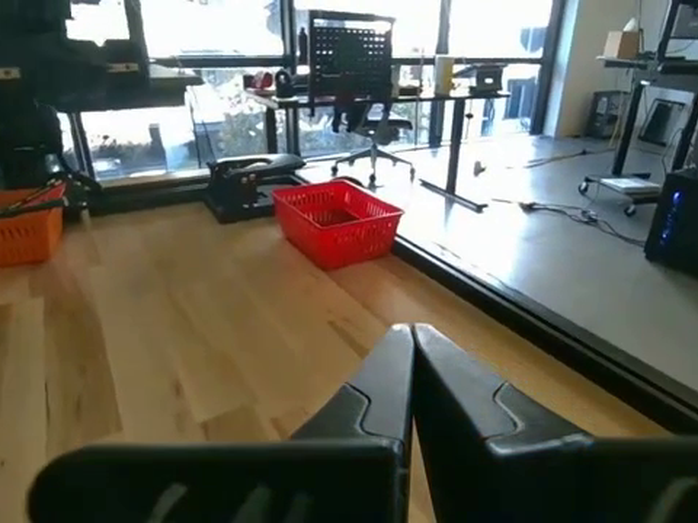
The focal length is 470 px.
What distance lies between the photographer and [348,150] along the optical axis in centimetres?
387.8

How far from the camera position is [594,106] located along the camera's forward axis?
5164 mm

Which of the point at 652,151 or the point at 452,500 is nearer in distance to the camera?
the point at 452,500

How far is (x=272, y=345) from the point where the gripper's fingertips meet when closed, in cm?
31.3

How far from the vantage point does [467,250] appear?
264.8cm

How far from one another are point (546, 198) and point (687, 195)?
119.1 centimetres

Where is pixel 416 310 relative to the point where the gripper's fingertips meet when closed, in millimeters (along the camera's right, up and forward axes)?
(51, -29, 351)

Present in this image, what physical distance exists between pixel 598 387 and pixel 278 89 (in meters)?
2.41

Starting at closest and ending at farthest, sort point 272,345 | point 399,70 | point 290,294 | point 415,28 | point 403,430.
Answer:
point 403,430
point 272,345
point 290,294
point 399,70
point 415,28

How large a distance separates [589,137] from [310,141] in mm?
3530

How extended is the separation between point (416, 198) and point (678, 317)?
187.8 centimetres

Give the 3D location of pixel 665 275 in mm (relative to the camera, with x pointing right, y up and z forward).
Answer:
(1656, -72, 2381)

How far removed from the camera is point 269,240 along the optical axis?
60.8 centimetres

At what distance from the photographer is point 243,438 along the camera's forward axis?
1.025 feet

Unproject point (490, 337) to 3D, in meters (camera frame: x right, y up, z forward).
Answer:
(0.127, -0.068, 0.417)

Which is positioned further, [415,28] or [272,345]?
[415,28]

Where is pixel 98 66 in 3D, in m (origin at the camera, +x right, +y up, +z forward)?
(-0.275, 0.215, 0.528)

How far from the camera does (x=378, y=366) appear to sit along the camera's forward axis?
8.1 cm

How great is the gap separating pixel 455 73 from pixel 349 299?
275.1cm

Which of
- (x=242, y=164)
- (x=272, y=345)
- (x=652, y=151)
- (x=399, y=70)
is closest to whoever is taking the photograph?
(x=272, y=345)

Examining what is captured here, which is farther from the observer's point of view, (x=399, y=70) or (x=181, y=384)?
(x=399, y=70)

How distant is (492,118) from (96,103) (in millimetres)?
5005

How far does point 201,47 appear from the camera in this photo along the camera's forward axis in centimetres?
335.2

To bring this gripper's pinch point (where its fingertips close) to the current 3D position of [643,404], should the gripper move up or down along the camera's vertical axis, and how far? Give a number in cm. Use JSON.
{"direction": "down", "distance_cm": 8.6}

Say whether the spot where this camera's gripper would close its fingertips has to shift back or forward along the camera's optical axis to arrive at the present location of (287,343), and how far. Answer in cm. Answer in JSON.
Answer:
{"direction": "forward", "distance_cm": 30.0}

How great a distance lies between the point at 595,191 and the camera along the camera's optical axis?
3644 mm

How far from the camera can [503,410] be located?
0.07 metres
